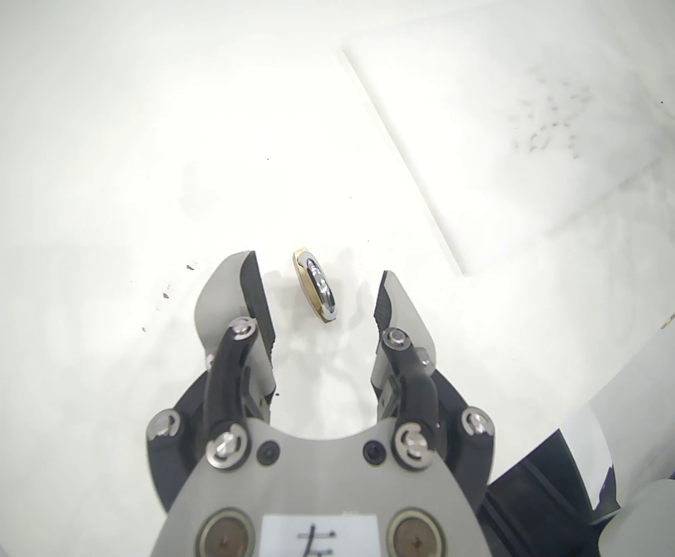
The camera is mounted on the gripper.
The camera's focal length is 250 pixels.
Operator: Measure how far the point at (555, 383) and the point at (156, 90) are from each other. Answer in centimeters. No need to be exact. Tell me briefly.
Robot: Somewhere around 39 centimetres.
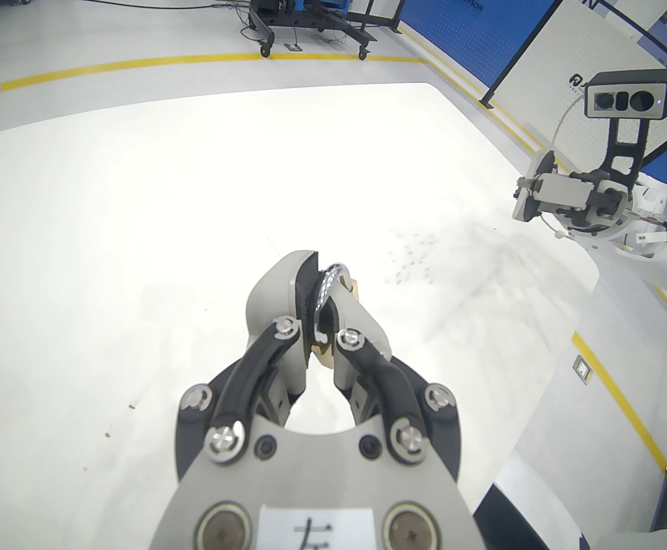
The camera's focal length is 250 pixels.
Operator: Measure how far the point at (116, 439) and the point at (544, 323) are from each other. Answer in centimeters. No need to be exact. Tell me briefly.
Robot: Somewhere around 53 centimetres.
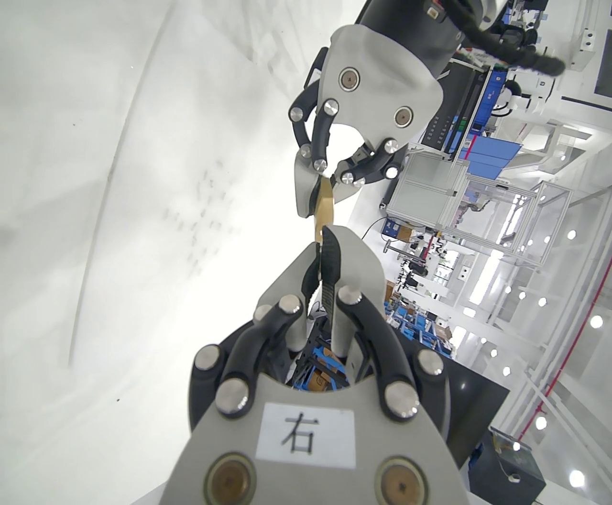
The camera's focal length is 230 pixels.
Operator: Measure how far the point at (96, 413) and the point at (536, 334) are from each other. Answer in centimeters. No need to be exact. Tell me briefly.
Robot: Somewhere around 636 centimetres.
